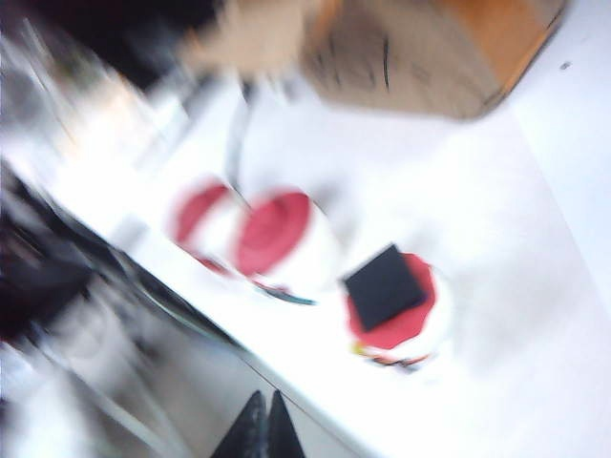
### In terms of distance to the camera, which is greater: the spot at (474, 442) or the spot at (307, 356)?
The spot at (307, 356).

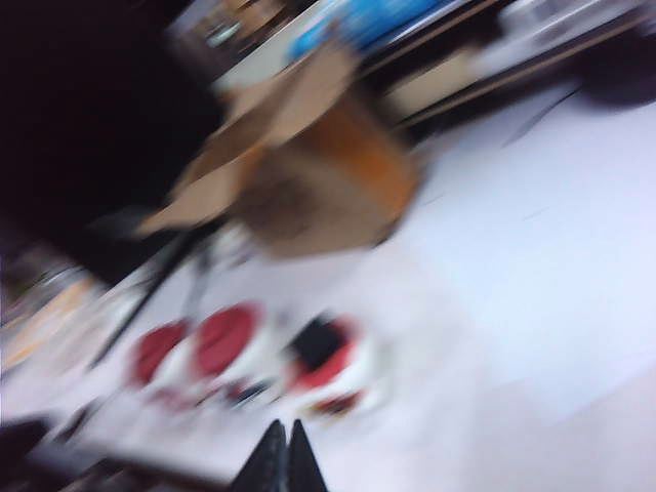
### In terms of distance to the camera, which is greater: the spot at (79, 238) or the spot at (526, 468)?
The spot at (79, 238).

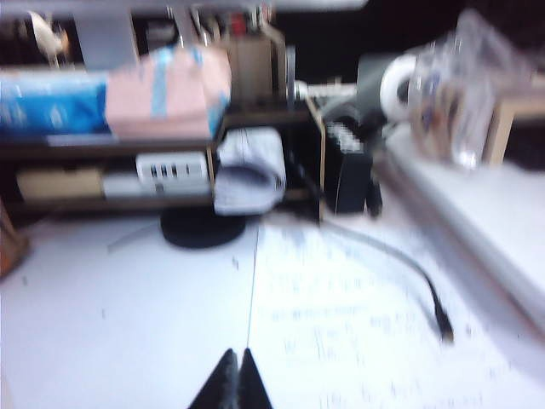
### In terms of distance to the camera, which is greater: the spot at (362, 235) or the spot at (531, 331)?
The spot at (362, 235).

